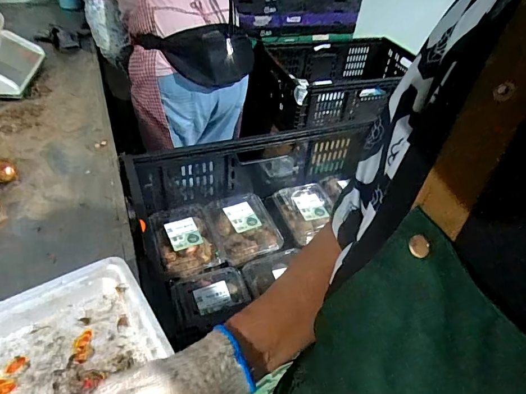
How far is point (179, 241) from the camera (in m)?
0.742
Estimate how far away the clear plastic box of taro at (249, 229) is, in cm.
83.3
